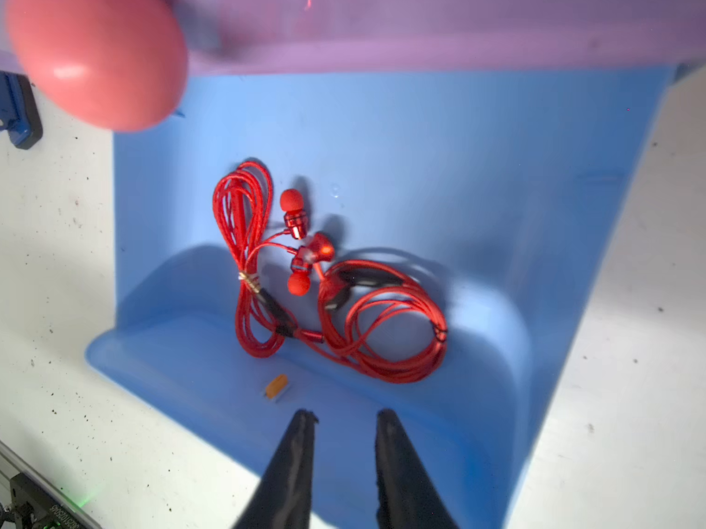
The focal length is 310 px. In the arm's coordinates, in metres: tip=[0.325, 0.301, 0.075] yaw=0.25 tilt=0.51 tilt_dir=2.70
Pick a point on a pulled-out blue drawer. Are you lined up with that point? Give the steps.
Pulled-out blue drawer: pixel (516, 165)
Going straight down, the gripper lands at: (338, 427)
Offset right in the image ≈ 0.048 m
Offset up in the image ≈ 0.076 m
Image right, in the arm's axes = (cos(yaw), sin(yaw)) = (cos(0.25), sin(0.25)) = (0.969, 0.247)
Image up, in the arm's axes = (-sin(yaw), cos(yaw)) = (-0.247, 0.969)
Move = offset right × image right + offset up × image up = 0.048 × (0.969, 0.247) + 0.076 × (-0.247, 0.969) = (0.028, 0.086) m
New position = tip + move = (0.325, 0.301) + (0.028, 0.086) = (0.353, 0.387) m
Distance to move = √(0.028² + 0.086²) = 0.090 m
Lined up (within 0.02 m)? 0.090 ≥ 0.02, so no
